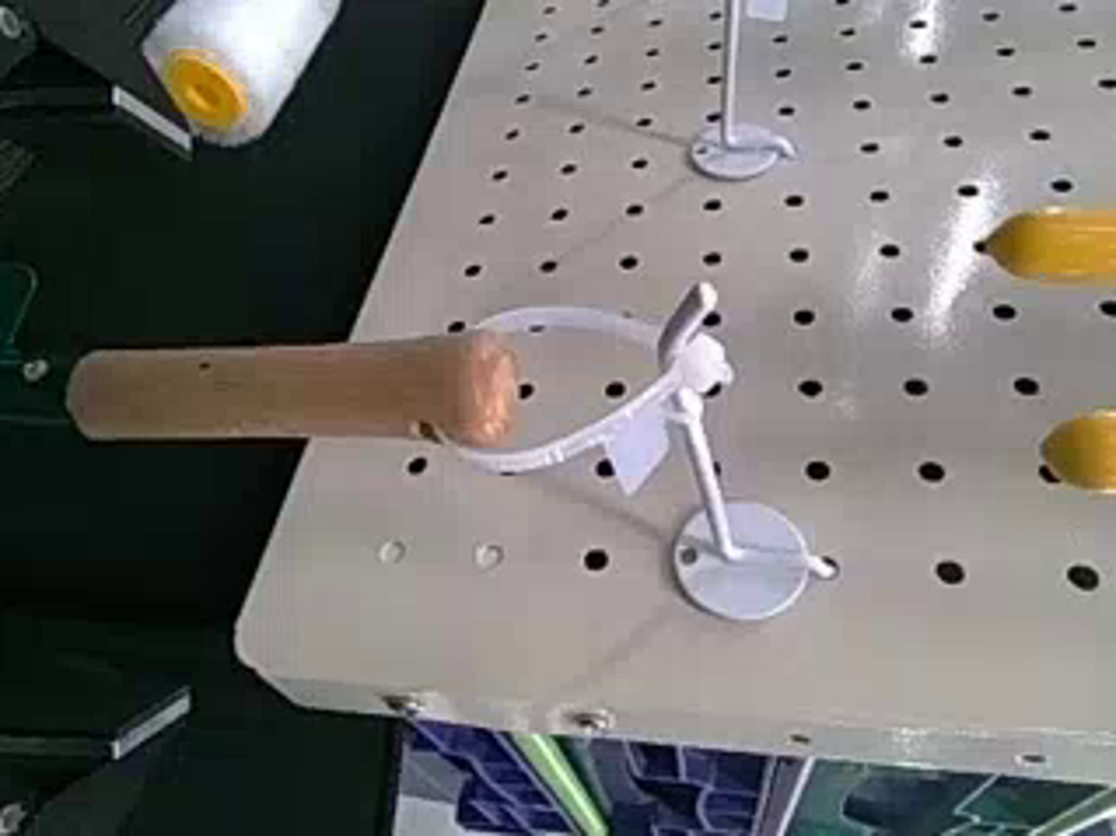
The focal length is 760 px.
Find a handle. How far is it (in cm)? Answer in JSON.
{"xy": [428, 386], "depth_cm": 12.5}
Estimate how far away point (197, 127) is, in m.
0.26
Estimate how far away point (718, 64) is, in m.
0.34
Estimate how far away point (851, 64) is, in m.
0.32
